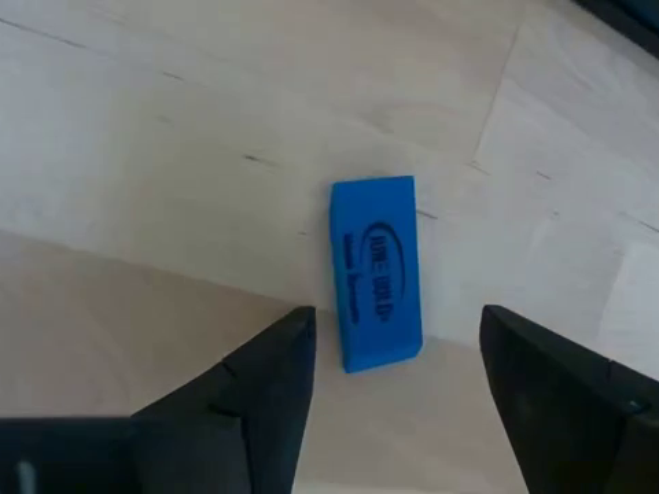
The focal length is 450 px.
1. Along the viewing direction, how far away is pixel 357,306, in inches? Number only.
4.2
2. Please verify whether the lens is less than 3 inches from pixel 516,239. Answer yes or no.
No
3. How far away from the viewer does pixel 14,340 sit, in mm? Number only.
93
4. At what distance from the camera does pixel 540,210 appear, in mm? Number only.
126
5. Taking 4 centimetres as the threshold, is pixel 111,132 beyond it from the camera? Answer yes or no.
Yes
